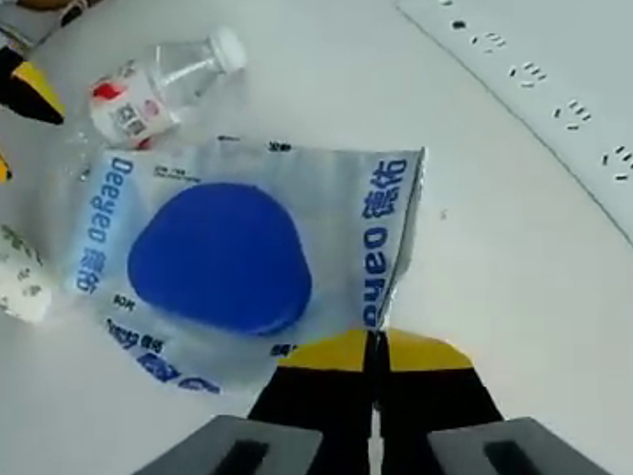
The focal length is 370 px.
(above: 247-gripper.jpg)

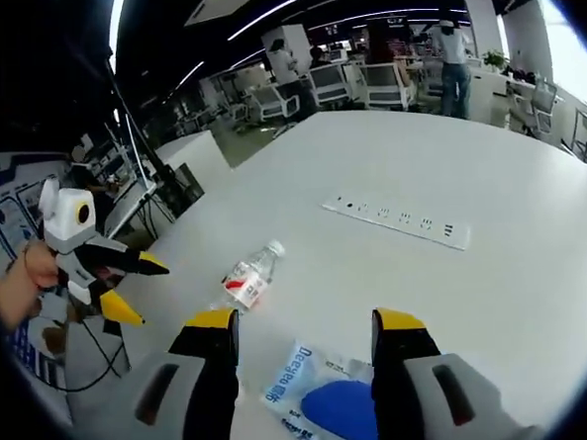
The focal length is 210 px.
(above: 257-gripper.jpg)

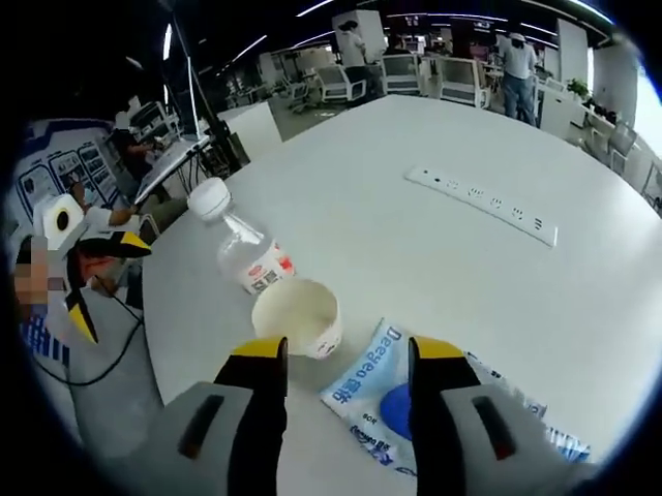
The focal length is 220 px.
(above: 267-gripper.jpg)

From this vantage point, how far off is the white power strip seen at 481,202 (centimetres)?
29.7 cm
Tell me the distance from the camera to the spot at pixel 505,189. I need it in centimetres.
30.4 cm
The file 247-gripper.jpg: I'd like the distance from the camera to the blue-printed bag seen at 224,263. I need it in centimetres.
16.8 cm
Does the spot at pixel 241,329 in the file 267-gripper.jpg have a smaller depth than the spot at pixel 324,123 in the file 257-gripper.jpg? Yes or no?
yes
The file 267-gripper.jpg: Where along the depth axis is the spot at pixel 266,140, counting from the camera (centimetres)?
180.5 cm
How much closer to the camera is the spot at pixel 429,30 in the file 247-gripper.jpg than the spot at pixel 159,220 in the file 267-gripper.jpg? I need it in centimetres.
88.0 cm
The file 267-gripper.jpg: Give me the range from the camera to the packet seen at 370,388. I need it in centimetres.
16.8 cm
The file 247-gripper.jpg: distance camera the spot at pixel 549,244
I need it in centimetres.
15.0 cm
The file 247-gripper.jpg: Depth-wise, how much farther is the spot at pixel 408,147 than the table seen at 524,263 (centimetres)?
4.3 cm
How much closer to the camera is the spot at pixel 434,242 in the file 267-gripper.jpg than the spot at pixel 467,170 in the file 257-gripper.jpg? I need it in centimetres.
7.8 cm
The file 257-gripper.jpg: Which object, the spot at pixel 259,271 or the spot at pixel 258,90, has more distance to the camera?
the spot at pixel 258,90
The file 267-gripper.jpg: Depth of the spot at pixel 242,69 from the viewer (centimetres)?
352.8 cm
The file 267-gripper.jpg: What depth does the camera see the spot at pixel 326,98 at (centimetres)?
268.4 cm
